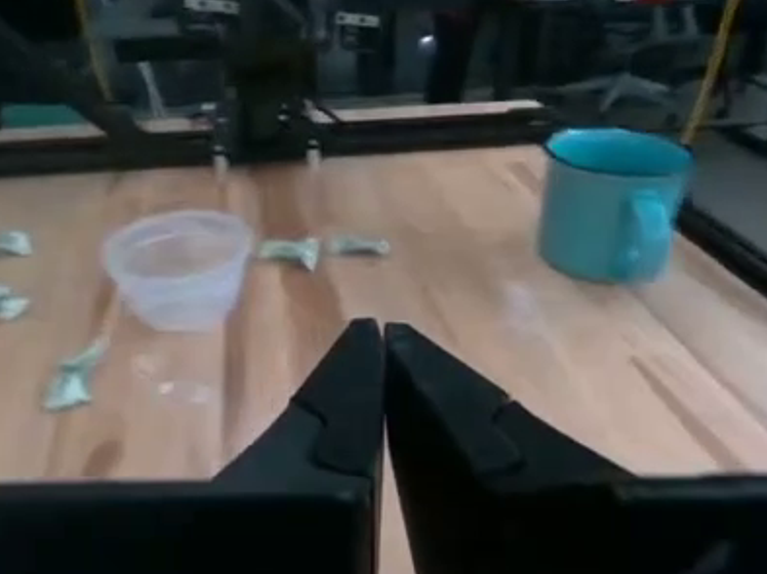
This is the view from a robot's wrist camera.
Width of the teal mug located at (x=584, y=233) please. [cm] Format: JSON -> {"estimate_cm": 9.5}
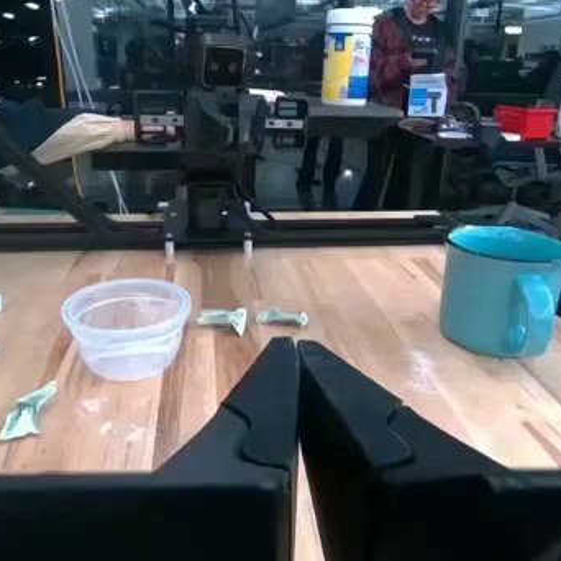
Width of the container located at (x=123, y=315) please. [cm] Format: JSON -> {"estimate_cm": 9.0}
